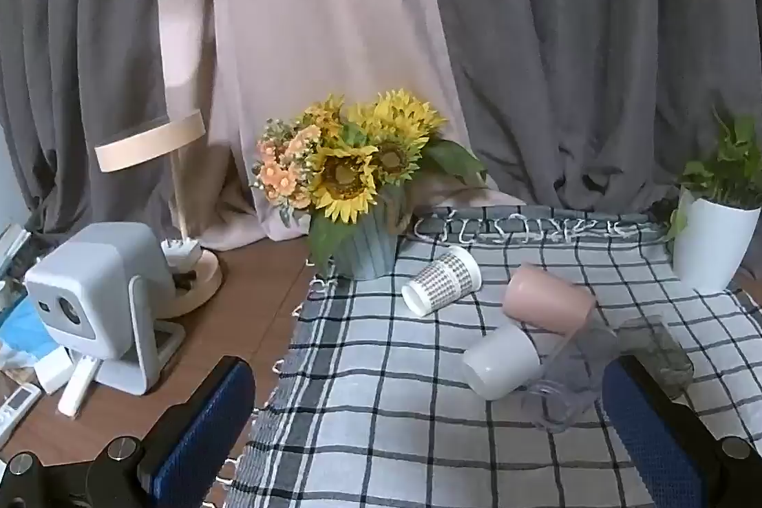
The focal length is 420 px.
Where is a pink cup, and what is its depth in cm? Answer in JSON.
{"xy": [537, 298], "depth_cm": 50.7}
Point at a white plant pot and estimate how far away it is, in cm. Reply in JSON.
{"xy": [710, 248], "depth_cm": 53.3}
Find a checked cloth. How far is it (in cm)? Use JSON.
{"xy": [392, 503], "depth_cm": 32.5}
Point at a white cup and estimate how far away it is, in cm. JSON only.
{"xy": [503, 360], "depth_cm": 41.3}
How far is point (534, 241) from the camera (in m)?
0.73
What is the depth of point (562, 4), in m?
0.54
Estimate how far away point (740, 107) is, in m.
0.52
